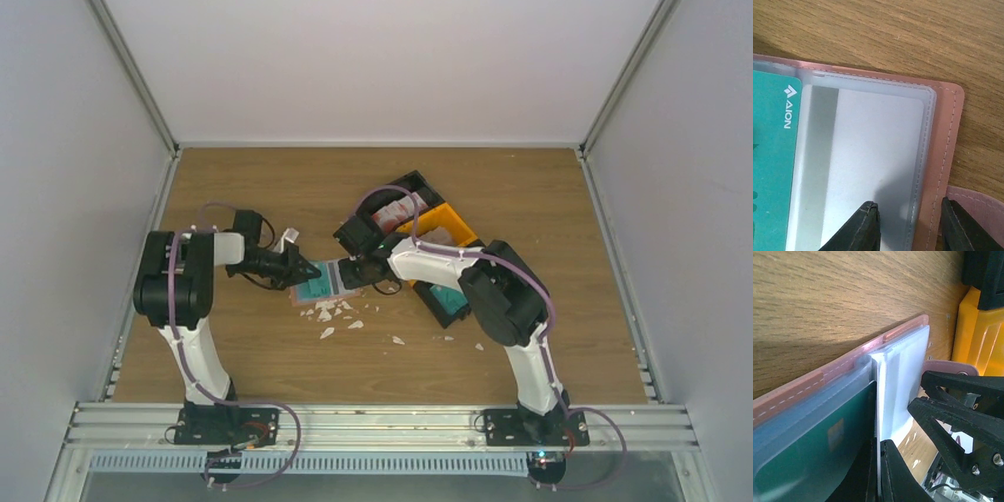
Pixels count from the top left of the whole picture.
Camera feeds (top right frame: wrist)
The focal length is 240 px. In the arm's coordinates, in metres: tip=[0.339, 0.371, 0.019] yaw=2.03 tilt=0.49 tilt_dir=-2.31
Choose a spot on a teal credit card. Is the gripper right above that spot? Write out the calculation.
Teal credit card: at (758, 138)
Going straight down, the gripper lands at: (911, 213)
Gap right in the picture ≈ -0.061 m
Gap up in the picture ≈ 0.031 m
Picture right, in the arm's axes = (cos(yaw), sin(yaw)) = (cos(2.03), sin(2.03)) = (-0.443, 0.896)
Picture up, in the arm's axes = (-sin(yaw), cos(yaw)) = (-0.896, -0.443)
Move = gap right · picture right + gap up · picture up = -0.061 · (-0.443, 0.896) + 0.031 · (-0.896, -0.443) = (-0.001, -0.068) m
New position = tip + move = (0.339, 0.371) + (-0.001, -0.068) = (0.338, 0.303) m
Distance to move = √((-0.001)² + (-0.068)²) = 0.068 m
Lined up (within 0.02 m)? 0.068 ≥ 0.02, so no
